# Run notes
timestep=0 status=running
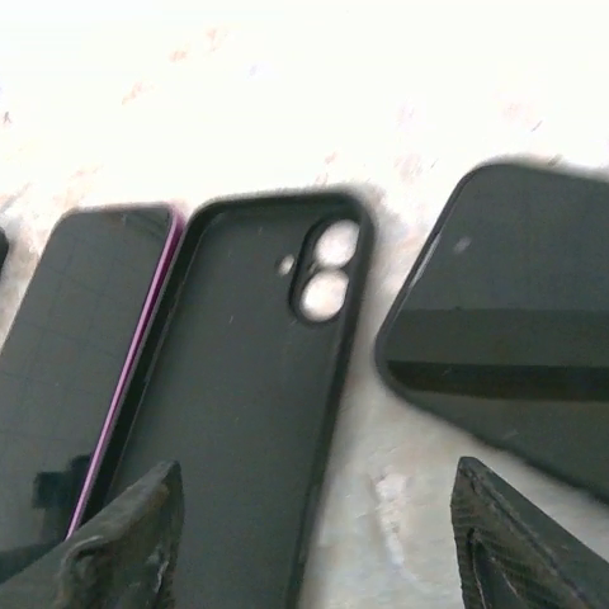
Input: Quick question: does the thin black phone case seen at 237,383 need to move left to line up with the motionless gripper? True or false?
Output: false
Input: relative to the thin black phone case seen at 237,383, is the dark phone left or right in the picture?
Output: right
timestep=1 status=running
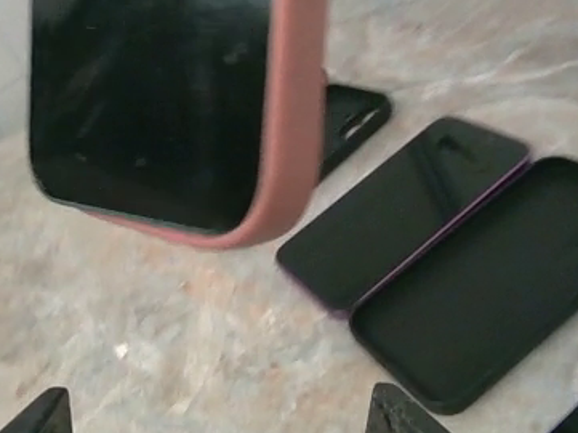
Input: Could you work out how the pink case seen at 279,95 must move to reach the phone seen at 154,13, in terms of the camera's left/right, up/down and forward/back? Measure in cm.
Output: left: 1.9cm, then up: 1.6cm, then forward: 1.8cm
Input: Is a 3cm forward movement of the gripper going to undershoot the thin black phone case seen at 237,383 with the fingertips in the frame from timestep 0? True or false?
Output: true
